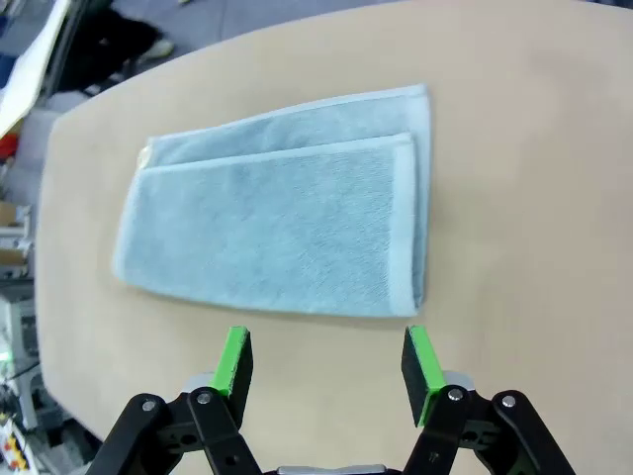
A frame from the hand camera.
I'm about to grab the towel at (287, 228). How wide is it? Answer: About 18.8cm, judging by the image.
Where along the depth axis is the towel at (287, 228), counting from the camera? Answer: Maybe 31.6cm.
